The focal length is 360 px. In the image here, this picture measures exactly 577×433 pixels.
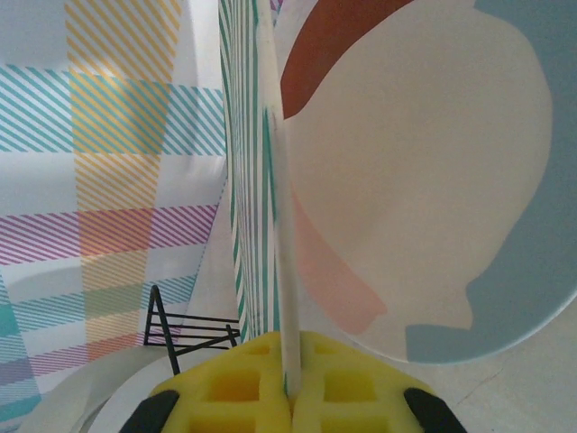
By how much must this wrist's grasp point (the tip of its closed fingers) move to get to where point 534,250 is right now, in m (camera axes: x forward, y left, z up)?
(0.060, -0.108, 0.021)

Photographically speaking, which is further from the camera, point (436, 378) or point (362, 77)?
point (362, 77)

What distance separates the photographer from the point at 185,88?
359 millimetres

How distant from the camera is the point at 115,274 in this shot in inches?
20.99

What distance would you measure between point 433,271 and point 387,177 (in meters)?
0.063

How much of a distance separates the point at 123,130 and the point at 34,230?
0.171m

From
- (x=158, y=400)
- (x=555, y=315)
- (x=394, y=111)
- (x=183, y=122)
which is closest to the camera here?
(x=158, y=400)

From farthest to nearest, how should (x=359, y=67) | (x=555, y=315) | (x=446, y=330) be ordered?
(x=359, y=67)
(x=446, y=330)
(x=555, y=315)

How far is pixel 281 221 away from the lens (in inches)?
2.69

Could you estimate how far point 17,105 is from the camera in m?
0.307

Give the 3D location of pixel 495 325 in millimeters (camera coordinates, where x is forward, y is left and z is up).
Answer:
(164, -99, -50)

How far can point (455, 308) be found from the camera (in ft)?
0.604

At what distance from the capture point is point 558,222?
144 millimetres

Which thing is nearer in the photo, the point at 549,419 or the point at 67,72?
the point at 549,419

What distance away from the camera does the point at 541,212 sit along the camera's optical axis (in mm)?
150

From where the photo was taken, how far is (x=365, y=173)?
236mm

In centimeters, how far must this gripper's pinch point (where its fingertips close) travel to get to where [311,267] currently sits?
20.5

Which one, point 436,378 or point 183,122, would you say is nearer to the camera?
point 436,378

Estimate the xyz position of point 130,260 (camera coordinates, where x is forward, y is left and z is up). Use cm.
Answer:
(52.2, 22.8, -6.3)

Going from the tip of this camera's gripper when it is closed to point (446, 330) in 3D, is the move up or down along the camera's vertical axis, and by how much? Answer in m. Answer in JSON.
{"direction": "down", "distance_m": 0.025}

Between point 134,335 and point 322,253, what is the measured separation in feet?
1.836

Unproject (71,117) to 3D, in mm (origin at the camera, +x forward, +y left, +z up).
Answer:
(334, 202, 95)

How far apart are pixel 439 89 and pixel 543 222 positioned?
0.273 feet

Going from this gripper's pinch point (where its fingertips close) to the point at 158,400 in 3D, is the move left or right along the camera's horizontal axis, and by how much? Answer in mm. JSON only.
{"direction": "left", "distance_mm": 23}

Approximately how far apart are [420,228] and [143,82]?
11.24 inches

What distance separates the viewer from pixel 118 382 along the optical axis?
349mm

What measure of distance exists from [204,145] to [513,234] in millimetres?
340
